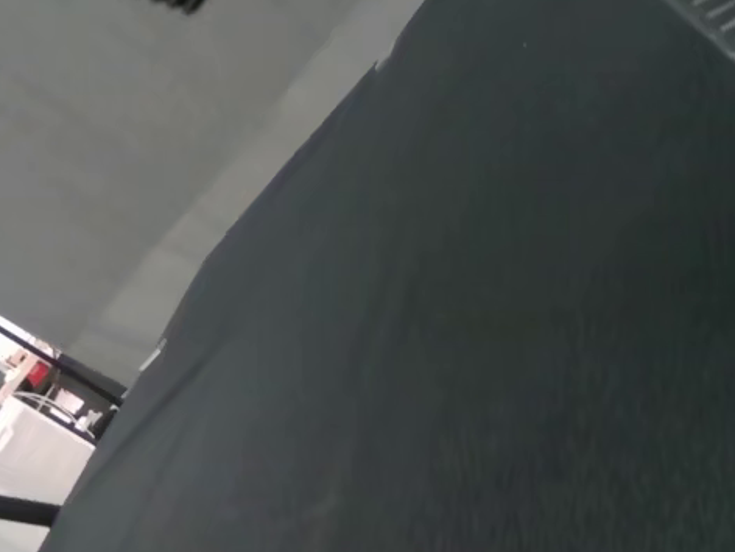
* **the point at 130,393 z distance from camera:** 85.2 cm
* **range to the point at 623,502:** 17.6 cm
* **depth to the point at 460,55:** 53.5 cm
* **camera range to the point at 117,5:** 176.1 cm
